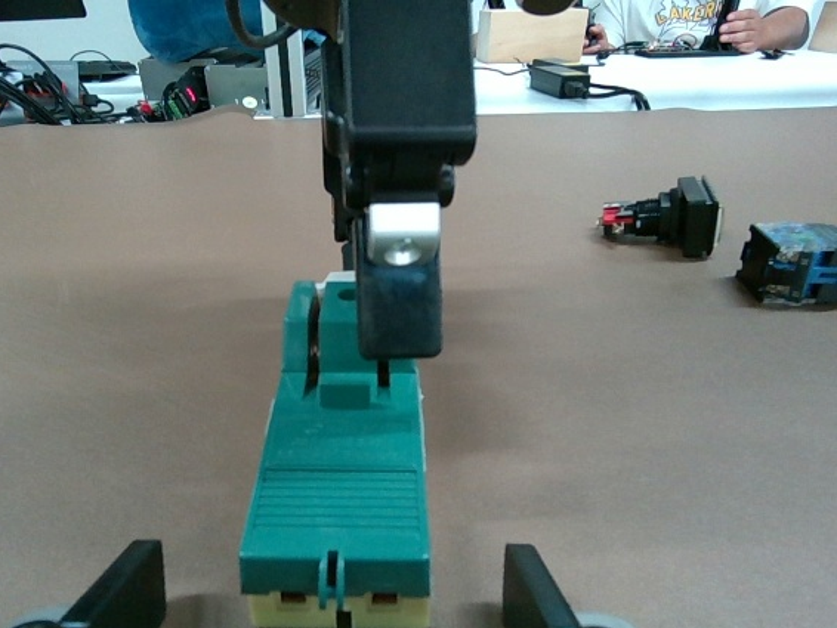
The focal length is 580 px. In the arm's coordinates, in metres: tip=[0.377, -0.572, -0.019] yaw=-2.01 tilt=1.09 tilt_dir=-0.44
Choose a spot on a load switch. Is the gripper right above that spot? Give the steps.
Load switch: pixel (337, 495)
Where the gripper would land: (332, 577)
Offset right in the picture ~ 0.003 m
Offset up in the picture ~ -0.005 m, ignoring height (the point only appears above the landing spot because of the viewpoint)
Picture right, in the arm's axes = (cos(yaw), sin(yaw)) = (cos(-2.01), sin(-2.01)) = (-0.425, -0.905)
Picture up, in the arm's axes = (-sin(yaw), cos(yaw)) = (0.905, -0.425)
Move = offset right * picture right + offset up * picture up = 0.003 * (-0.425, -0.905) + (-0.005) * (0.905, -0.425) = (-0.006, -0.001) m
Target = tip + move = (0.377, -0.572) + (-0.006, -0.001) = (0.371, -0.573) m
Length of the move = sqrt((-0.006)**2 + (-0.001)**2) = 0.006 m
Lined up (within 0.02 m)? 0.006 < 0.02, so yes
